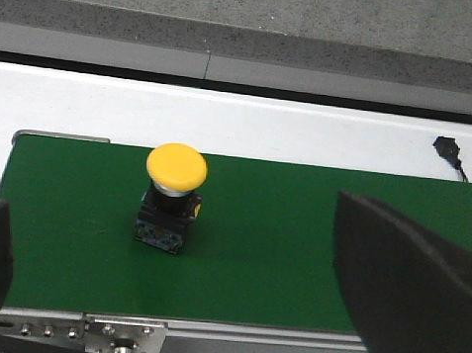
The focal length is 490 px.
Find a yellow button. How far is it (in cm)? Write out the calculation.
Pixel: (176, 166)
Opposite edges: (150, 153), (204, 180)
Size in the image = sqrt((204 - 150)**2 + (180 - 153)**2) = 60 px
Real size ~ 3.8 cm
Distance = focal length * real size / size in the image = 490 * 3.8 / 60 = 31.0 cm
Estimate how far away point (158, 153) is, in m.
0.304
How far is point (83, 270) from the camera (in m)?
0.326
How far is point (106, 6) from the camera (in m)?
0.536
